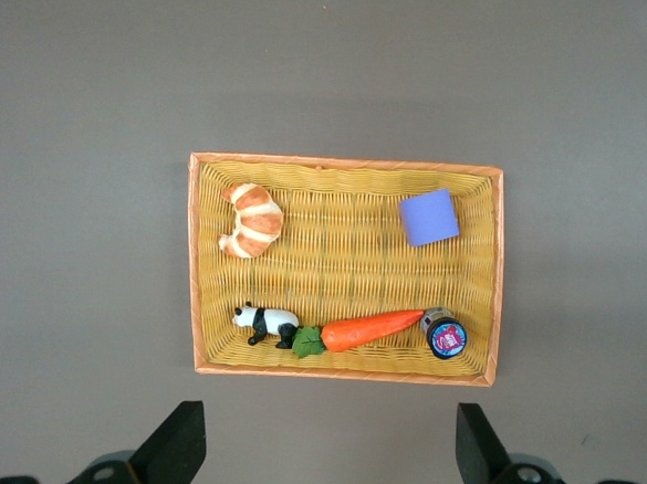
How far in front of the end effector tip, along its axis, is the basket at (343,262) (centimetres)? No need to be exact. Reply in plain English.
Around 44cm forward.
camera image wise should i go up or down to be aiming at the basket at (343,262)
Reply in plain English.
The gripper should go up.
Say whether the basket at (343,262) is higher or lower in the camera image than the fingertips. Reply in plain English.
In the camera image, the basket at (343,262) appears higher than the fingertips.
